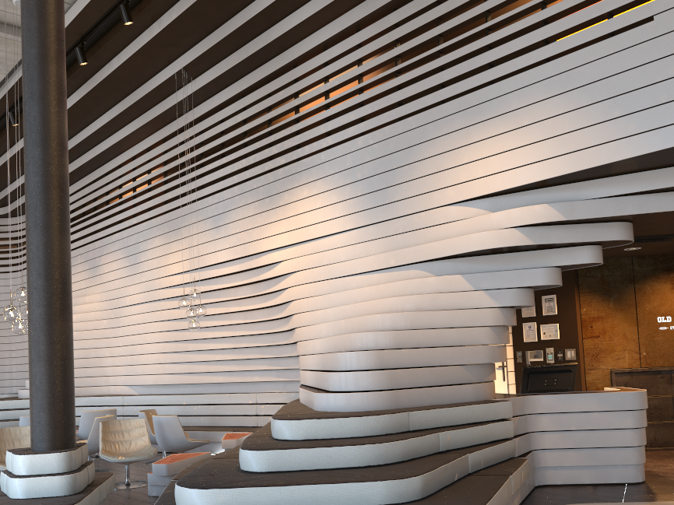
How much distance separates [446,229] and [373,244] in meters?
1.03

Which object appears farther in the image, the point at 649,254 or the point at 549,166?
the point at 649,254

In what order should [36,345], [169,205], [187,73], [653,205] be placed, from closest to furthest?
[36,345] < [653,205] < [187,73] < [169,205]

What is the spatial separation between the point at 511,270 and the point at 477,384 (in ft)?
3.85

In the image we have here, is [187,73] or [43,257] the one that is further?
[187,73]

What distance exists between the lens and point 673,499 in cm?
598

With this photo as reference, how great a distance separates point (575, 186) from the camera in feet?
21.1

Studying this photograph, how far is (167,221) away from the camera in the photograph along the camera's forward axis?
11366 millimetres

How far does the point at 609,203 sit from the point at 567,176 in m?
0.46

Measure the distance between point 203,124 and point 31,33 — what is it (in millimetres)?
4708

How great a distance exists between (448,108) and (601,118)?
1.65 m

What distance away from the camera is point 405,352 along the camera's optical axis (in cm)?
629

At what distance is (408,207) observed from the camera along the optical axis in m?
7.47

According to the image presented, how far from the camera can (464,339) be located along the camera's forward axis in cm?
662

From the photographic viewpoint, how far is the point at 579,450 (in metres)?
6.79

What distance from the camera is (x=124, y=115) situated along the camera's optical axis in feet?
37.9

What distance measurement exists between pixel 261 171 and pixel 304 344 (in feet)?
8.48

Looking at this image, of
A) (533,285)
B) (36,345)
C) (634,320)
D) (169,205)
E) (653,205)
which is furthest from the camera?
(169,205)

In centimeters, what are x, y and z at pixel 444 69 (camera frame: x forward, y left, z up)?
(742, -112, 189)

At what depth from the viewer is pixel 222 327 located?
418 inches

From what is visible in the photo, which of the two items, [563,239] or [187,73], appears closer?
[563,239]

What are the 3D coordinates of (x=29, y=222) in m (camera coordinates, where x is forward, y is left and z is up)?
(5.95, 2.68, 0.27)

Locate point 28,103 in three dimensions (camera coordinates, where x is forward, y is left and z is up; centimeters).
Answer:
(610, 273, 131)
